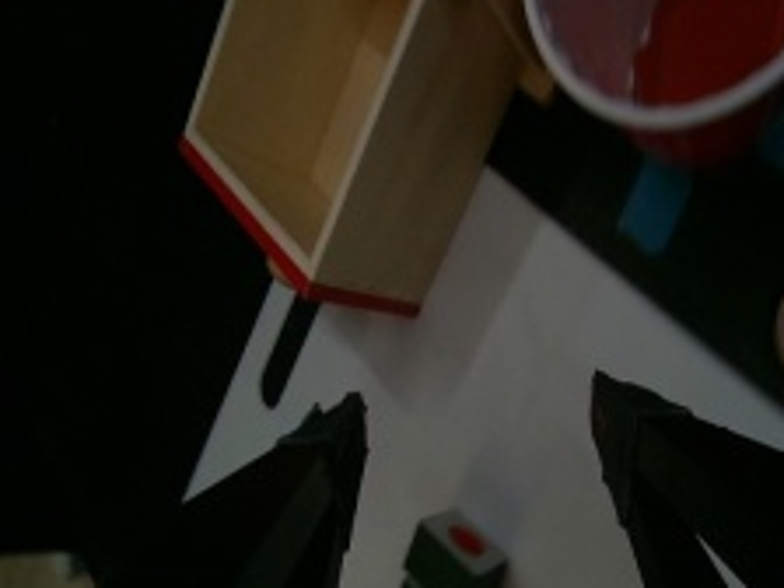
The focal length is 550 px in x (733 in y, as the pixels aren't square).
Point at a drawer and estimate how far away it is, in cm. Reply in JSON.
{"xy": [351, 106], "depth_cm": 34.7}
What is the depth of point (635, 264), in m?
0.258
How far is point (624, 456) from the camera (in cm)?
12.5
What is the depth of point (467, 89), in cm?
26.2
